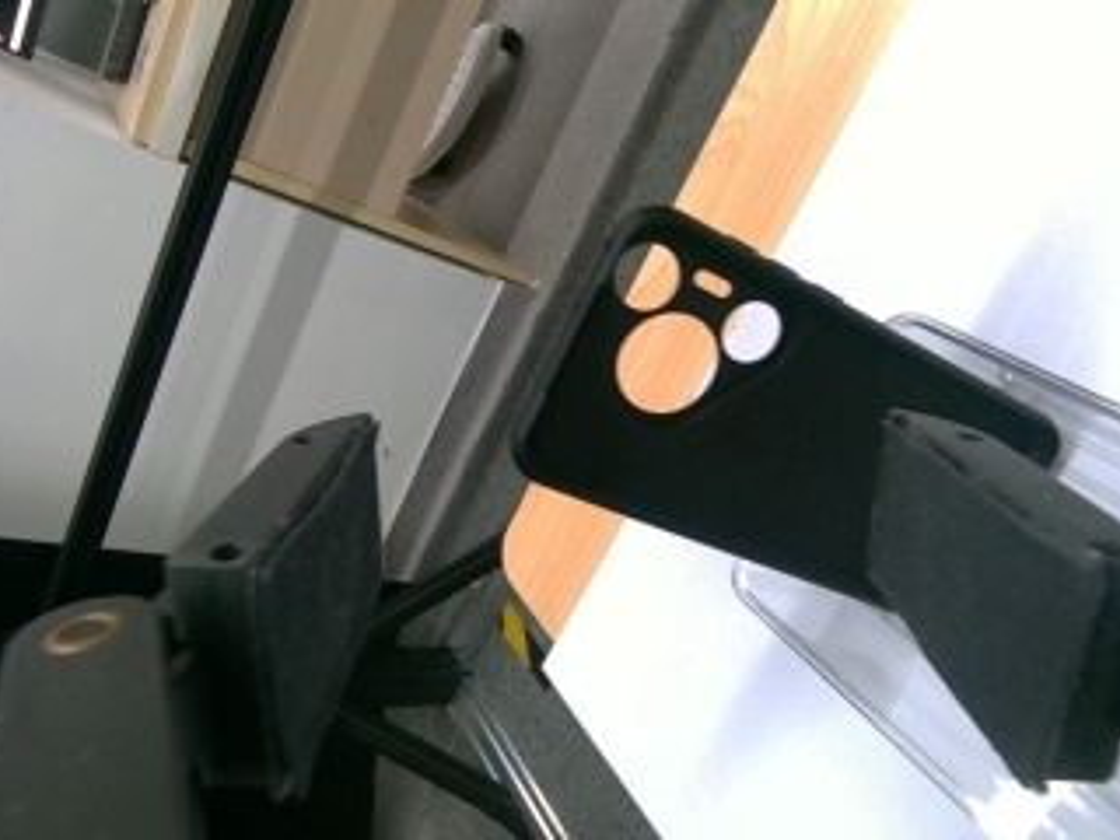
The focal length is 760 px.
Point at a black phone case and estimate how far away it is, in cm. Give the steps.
Position in the image: (743, 470)
Endpoints: (728, 551), (852, 308)
Apparent span = sqrt((852 - 728)^2 + (551 - 308)^2) = 273 px
Physical span: about 7.9 cm
Depth = focal length * physical span / apparent span = 760 * 7.9 / 273 = 22.0 cm
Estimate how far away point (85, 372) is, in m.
1.171
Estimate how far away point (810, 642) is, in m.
0.295
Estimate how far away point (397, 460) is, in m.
1.564
